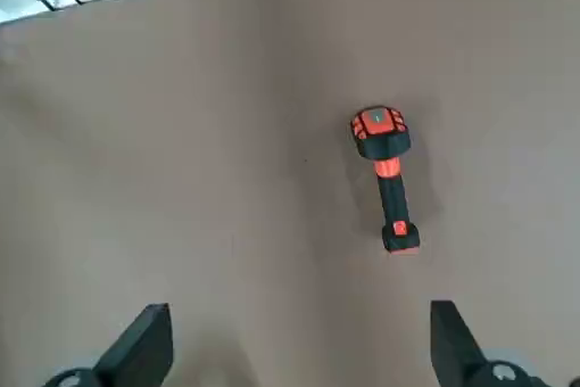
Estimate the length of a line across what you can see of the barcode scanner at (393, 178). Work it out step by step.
True size ≈ 19.5 cm
Edges: (373, 107), (413, 249)
Size in the image = sqrt((413 - 373)^2 + (249 - 107)^2) = 148 px
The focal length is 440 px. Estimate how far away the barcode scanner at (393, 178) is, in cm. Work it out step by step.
Depth = focal length * true size / size in the image = 440 * 19.5 / 148 = 58.0 cm
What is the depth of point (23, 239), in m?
0.658
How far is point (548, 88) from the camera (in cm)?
61.8
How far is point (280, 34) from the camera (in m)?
0.630
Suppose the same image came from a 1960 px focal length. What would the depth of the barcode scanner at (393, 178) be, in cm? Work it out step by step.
Depth = focal length * true size / size in the image = 1960 * 19.5 / 148 = 258.2 cm
